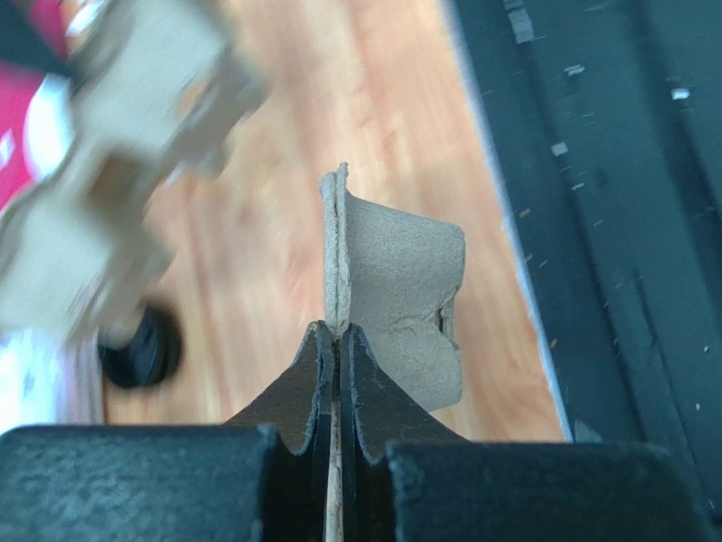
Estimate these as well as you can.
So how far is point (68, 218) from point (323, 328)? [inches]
Best guess: 6.2 inches.
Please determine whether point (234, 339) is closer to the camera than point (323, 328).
No
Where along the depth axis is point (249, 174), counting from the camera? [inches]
The camera is 16.1 inches from point (249, 174).
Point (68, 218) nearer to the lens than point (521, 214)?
Yes
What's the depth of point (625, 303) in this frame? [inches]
Depth: 10.6 inches.
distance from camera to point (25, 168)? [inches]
Roughly 22.1 inches from the viewpoint.
